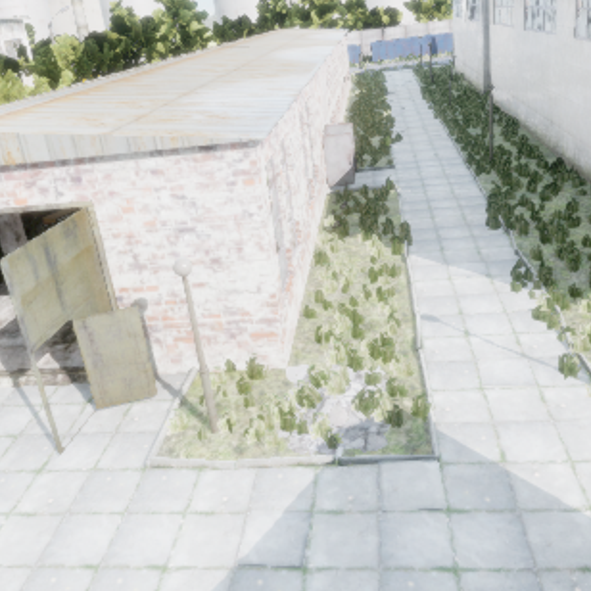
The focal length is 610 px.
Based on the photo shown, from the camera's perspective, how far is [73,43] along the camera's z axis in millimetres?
38619

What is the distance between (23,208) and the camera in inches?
487

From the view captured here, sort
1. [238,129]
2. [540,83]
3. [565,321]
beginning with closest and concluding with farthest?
1. [238,129]
2. [565,321]
3. [540,83]

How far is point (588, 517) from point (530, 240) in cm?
1054

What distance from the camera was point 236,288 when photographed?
41.5 ft

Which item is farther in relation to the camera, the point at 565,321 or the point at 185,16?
the point at 185,16

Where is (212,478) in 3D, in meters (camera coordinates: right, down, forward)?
(-1.39, 2.99, 10.61)

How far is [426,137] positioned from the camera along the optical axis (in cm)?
3217

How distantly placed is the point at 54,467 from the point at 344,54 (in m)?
43.7

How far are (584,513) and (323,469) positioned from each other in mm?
3908

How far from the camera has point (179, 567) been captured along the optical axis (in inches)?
357

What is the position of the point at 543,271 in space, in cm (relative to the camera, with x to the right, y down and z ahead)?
(623, -69, 1541)

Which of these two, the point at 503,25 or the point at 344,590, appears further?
the point at 503,25

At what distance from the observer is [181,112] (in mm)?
13517

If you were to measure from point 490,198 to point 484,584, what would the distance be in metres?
14.6

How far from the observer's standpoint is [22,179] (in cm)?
1210

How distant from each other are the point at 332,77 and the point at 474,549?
2879cm

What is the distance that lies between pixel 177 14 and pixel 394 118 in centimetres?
3101

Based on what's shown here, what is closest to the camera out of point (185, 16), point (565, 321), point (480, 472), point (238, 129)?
point (480, 472)

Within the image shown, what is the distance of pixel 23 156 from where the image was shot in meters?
11.6

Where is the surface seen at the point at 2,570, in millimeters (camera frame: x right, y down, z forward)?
(-4281, 3955, 9411)

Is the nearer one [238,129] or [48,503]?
[48,503]

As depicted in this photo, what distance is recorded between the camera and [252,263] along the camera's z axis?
12.4 m
